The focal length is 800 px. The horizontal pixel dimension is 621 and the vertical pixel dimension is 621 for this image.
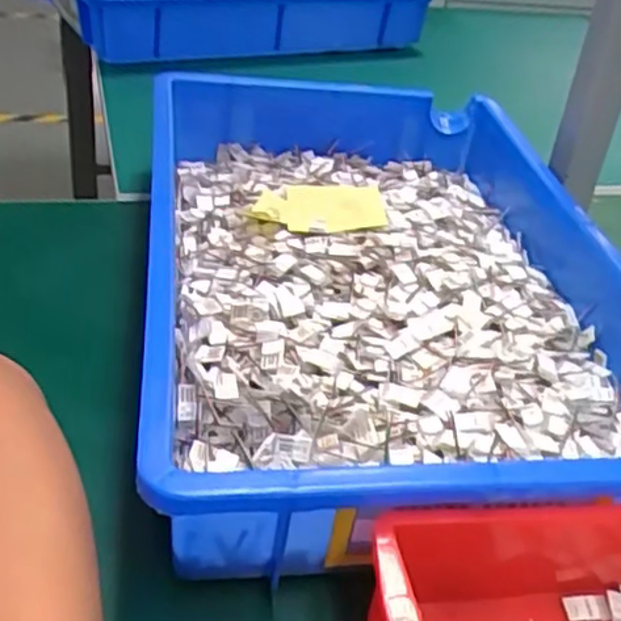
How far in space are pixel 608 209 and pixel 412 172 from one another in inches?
8.32

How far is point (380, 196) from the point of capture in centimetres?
59.5

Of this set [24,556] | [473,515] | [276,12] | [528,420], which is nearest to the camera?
[24,556]

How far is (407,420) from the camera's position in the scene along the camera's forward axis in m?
0.413

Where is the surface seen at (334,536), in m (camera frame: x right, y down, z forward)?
(0.011, 0.099, 0.354)

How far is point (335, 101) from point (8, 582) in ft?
1.599

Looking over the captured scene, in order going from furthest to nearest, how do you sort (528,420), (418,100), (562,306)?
(418,100) > (562,306) > (528,420)

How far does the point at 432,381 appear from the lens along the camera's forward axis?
0.437 metres

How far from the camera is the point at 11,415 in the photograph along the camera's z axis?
0.335 m

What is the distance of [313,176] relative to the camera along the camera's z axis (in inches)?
25.39

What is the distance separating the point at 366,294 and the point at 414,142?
229mm

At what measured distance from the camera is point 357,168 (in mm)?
656

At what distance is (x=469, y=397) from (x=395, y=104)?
32.2cm

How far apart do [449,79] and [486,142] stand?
40.6cm

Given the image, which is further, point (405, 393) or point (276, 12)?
point (276, 12)

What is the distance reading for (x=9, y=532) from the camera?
295 millimetres

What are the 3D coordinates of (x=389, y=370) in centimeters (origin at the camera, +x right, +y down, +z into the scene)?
(4.5, 3.4, 45.1)

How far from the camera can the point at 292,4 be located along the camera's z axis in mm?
889

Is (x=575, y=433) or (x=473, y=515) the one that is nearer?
(x=473, y=515)

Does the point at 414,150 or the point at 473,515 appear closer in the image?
the point at 473,515

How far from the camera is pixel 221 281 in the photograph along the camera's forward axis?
479 mm

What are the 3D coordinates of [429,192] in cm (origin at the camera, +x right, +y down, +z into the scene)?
(9.6, -9.5, 63.6)

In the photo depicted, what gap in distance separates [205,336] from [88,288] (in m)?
0.137
